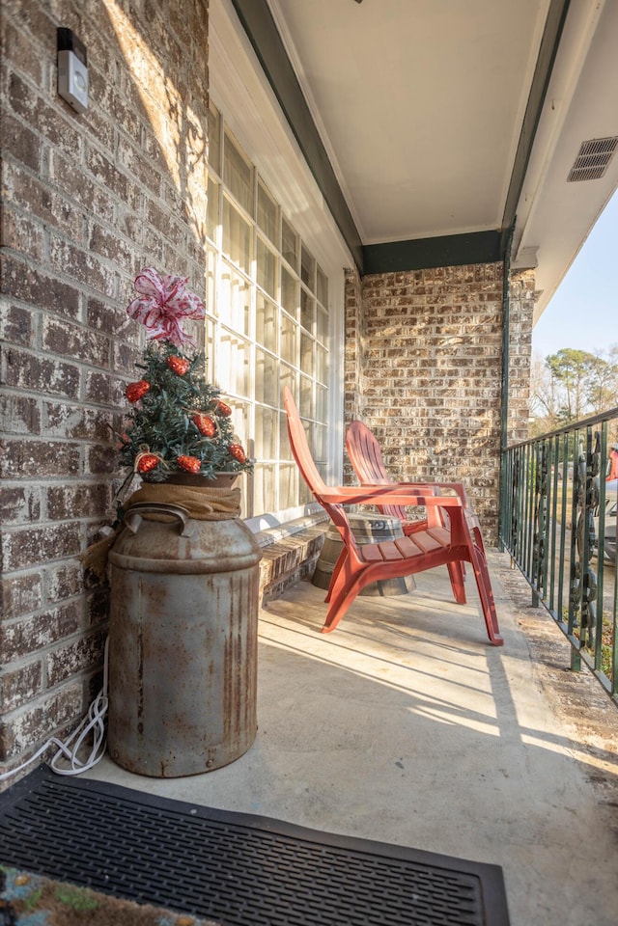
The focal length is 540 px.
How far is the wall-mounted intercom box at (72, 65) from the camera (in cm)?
126.1
